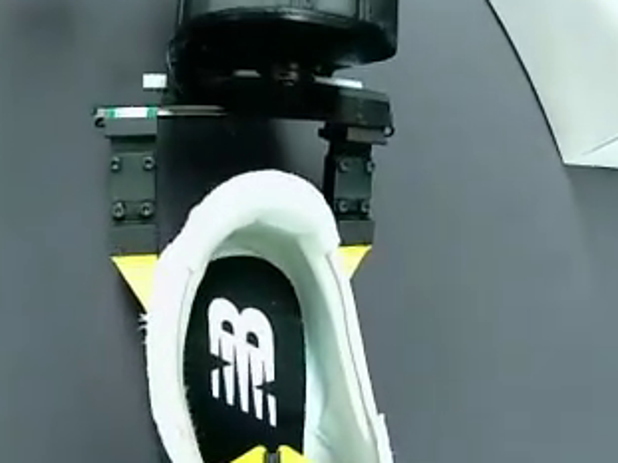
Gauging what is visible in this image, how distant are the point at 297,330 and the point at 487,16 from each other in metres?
0.38

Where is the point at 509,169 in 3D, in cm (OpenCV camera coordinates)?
(16.1, -5.4, 30.7)

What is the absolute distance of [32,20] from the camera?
244 mm

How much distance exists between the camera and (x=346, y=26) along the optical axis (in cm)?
10.4

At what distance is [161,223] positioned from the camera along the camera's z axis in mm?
226

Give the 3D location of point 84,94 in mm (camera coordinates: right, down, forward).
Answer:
(-144, -96, 237)

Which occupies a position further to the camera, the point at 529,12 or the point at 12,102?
the point at 529,12

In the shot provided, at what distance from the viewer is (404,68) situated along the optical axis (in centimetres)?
30.7

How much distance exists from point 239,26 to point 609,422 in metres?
0.40

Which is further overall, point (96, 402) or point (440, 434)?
point (440, 434)

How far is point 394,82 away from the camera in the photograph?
11.78 inches

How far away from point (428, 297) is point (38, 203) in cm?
24.7

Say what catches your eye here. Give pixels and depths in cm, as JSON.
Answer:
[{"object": "black insole", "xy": [245, 354], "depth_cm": 17.9}]

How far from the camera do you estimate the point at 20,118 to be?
0.727 ft

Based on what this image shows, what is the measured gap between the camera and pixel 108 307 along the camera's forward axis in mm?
206

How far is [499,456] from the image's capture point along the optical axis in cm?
24.0

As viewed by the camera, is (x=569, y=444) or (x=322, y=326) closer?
(x=322, y=326)

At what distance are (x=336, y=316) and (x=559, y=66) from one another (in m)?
0.33
